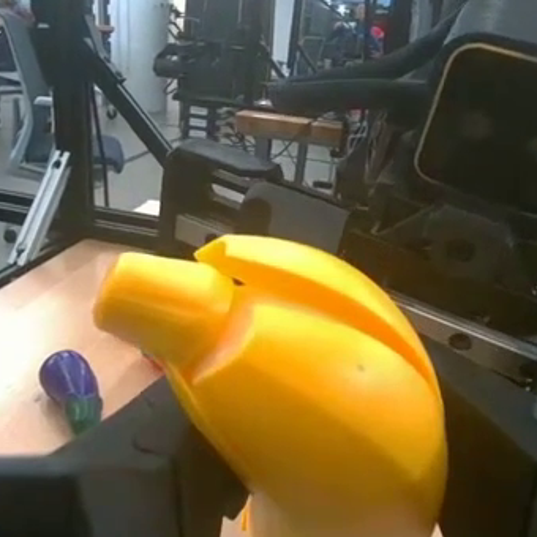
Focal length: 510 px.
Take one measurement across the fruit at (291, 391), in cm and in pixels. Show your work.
Physical span ≈ 3.5 cm
Edges: (212, 444), (405, 316)
Span in pixels = √((405 − 212)² + (444 − 316)²) = 232 px
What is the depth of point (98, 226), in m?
0.67
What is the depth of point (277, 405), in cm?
6.6
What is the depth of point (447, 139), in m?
0.14
